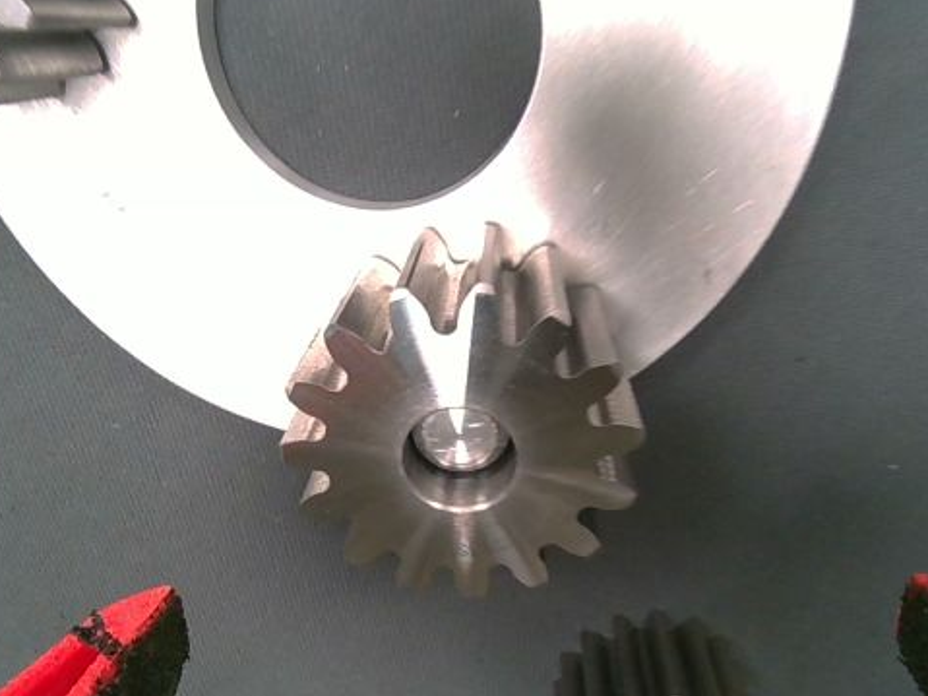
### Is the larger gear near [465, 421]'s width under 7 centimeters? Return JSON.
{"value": true}

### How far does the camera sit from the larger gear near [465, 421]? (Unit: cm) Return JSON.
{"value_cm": 10.8}

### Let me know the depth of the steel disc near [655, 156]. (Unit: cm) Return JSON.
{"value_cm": 11.2}

